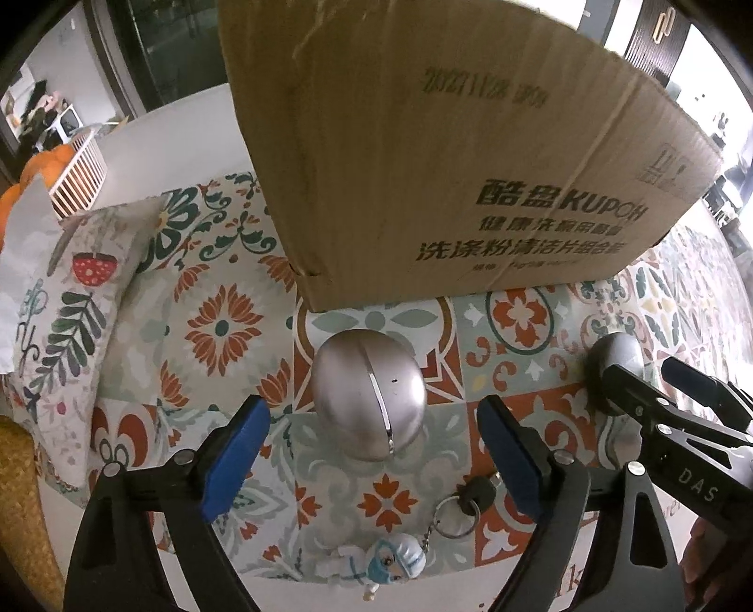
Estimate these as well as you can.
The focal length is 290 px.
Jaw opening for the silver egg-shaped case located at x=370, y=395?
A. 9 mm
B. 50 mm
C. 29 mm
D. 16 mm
B

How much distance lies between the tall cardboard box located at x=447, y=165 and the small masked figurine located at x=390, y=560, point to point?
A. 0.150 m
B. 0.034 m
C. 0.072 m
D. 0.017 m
A

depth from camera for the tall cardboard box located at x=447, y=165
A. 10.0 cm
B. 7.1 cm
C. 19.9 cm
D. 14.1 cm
B

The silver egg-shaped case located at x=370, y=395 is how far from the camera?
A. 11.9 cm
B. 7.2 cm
A

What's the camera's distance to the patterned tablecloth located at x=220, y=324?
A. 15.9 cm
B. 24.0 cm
A

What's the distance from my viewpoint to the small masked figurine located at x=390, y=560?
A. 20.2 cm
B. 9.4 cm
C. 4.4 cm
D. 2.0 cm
B

